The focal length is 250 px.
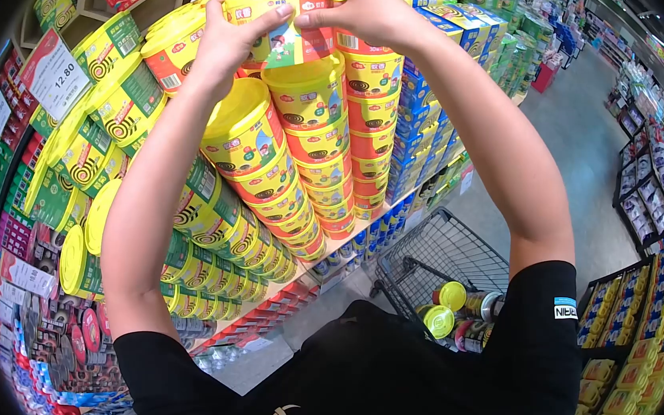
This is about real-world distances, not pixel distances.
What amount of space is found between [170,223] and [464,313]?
1.15 meters

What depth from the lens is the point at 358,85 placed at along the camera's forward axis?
0.41 metres

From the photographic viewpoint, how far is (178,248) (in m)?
0.41

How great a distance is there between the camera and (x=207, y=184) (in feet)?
1.17

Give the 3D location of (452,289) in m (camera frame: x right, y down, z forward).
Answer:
(0.530, 0.360, 0.945)

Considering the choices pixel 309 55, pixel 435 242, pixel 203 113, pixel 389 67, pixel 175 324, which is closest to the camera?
pixel 203 113

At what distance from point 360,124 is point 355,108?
0.149 feet

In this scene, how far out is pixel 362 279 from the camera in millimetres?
1530

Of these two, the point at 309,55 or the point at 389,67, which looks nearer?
the point at 309,55

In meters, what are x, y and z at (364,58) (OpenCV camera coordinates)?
(0.052, -0.248, 0.349)

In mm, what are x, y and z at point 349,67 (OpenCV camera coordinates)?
(29, -248, 380)

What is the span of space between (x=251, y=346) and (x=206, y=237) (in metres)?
0.99

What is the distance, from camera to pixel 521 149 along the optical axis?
6.50 inches

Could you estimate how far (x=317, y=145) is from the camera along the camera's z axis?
44.5 cm

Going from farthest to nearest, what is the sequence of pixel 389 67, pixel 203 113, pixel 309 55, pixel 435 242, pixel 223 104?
1. pixel 435 242
2. pixel 389 67
3. pixel 223 104
4. pixel 309 55
5. pixel 203 113

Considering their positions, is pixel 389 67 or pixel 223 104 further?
pixel 389 67

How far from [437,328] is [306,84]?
922 millimetres

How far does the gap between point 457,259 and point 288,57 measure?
3.492ft

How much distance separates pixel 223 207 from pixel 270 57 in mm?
275

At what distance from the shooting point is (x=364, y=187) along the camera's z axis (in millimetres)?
751

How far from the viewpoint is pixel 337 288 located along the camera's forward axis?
1.49m

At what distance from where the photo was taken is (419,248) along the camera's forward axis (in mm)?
1110

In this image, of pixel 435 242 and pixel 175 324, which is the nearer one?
pixel 175 324
